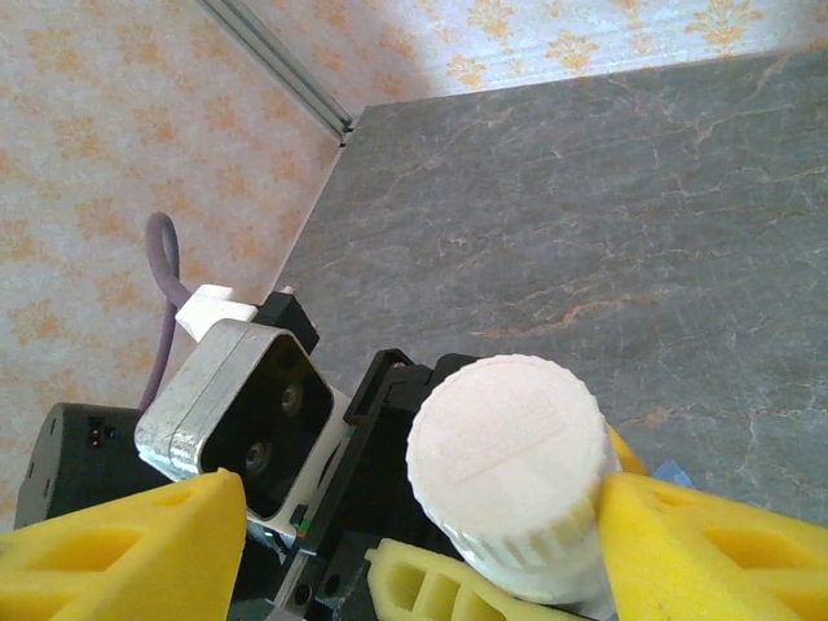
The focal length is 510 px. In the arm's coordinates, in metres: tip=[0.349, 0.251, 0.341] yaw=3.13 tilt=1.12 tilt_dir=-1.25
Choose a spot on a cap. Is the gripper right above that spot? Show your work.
Cap: at (511, 453)
Where the gripper would land: (426, 498)
Error right in the picture ≈ 0.017 m
Error up in the picture ≈ 0.007 m
Picture right, in the arm's axes = (cos(yaw), sin(yaw)) = (cos(3.13), sin(3.13)) = (-1.000, 0.012)
Picture up, in the arm's axes = (-sin(yaw), cos(yaw)) = (-0.012, -1.000)
Move = error right × picture right + error up × picture up = 0.017 × (-1.000, 0.012) + 0.007 × (-0.012, -1.000) = (-0.017, -0.007) m
New position = tip + move = (0.349, 0.251) + (-0.017, -0.007) = (0.332, 0.244) m
Length of the move = √((-0.017)² + (-0.007)²) = 0.018 m
Lined up (within 0.02 m)? 0.018 < 0.02, so yes
